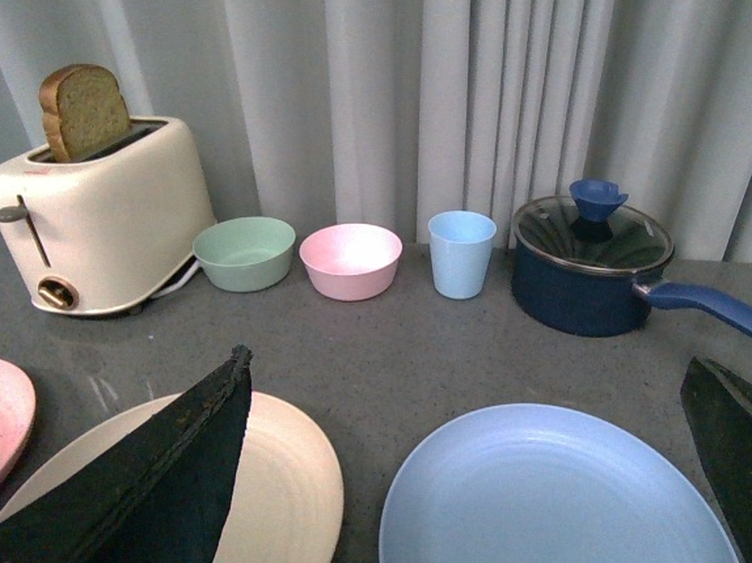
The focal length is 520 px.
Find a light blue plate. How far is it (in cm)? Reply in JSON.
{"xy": [516, 483], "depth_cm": 38.5}
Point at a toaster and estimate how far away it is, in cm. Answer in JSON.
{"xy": [100, 228], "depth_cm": 50.0}
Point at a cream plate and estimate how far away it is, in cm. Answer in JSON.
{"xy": [286, 511], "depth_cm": 35.6}
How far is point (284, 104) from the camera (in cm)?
63.6
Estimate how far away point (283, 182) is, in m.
0.68
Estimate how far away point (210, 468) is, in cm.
8.3
